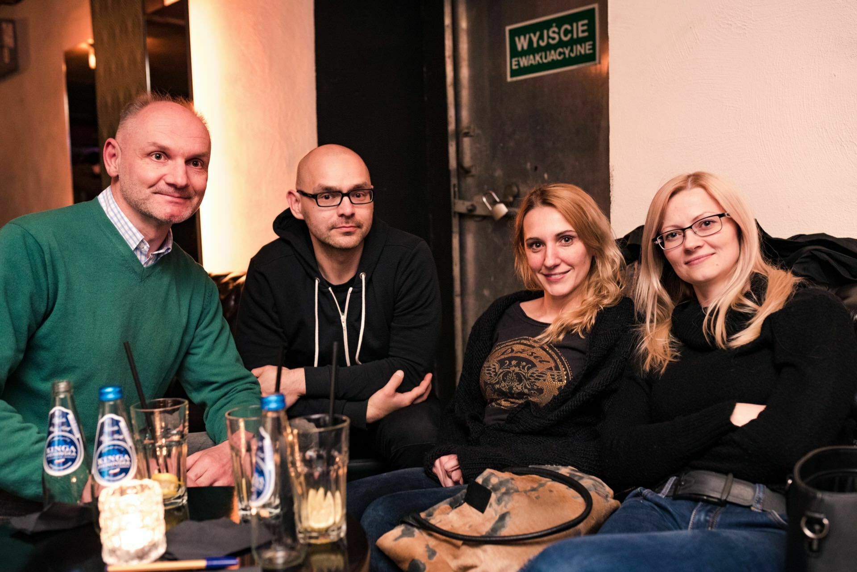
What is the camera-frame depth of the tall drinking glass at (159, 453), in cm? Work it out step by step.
Opposite edges: (166, 398), (166, 508)
True size across the view ≈ 19.5 cm
Size in pixels = 508 - 398 = 110 px
Focal length ≈ 750 px
Distance from the camera = focal length × true size / size in pixels = 750 × 19.5 / 110 = 133.0 cm
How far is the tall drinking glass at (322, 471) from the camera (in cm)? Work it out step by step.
Opposite edges: (318, 414), (318, 543)
True size across the view ≈ 19.8 cm
Size in pixels = 543 - 414 = 129 px
Distance from the camera = focal length × true size / size in pixels = 750 × 19.8 / 129 = 115.1 cm
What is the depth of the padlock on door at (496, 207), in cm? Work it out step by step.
Opposite edges: (485, 192), (503, 217)
True size across the view ≈ 15.0 cm
Size in pixels = √((503 - 485)² + (217 - 192)²) = 31 px
Distance from the camera = focal length × true size / size in pixels = 750 × 15.0 / 31 = 362.9 cm
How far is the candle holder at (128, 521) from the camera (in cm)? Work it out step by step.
Opposite edges: (132, 479), (132, 565)
True size across the view ≈ 12.9 cm
Size in pixels = 565 - 479 = 86 px
Distance from the camera = focal length × true size / size in pixels = 750 × 12.9 / 86 = 112.5 cm
